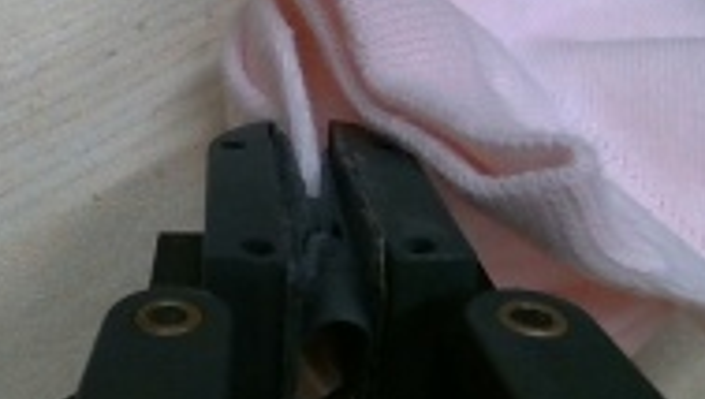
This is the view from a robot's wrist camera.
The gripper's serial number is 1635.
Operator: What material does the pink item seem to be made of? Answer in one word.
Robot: Fabric
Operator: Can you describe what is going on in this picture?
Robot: A black gripper reaches in from the bottom of the view toward a soft pink item with folded edges. A thin fold of the item sits between the gripper's two jaws. Everything is over a pale, light-coloured surface with a faint grain.
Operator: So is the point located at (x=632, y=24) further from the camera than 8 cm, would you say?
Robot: yes
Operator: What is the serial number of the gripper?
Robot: It is 1635.
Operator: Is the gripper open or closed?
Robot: The gripper is slightly open, with a narrow gap between its jaws.
